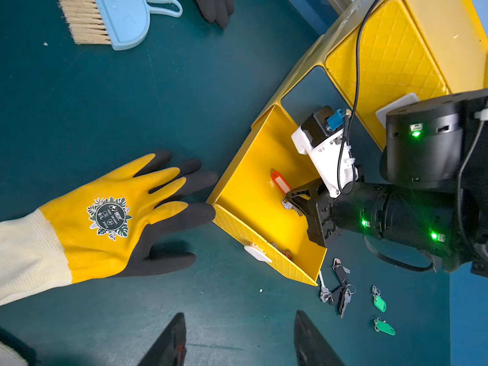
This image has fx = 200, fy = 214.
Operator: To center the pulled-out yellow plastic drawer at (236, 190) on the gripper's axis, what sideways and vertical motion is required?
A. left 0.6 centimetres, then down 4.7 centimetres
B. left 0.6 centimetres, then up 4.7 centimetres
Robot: A.
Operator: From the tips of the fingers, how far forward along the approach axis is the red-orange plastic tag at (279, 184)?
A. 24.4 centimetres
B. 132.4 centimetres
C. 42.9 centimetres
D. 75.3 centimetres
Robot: A.
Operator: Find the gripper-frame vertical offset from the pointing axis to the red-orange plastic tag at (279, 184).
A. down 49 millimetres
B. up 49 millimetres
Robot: A.
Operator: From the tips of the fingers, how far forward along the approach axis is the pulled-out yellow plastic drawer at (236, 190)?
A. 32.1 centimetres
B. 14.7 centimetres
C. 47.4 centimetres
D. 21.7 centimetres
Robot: D.
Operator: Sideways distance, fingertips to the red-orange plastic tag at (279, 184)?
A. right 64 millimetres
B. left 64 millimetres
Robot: A.
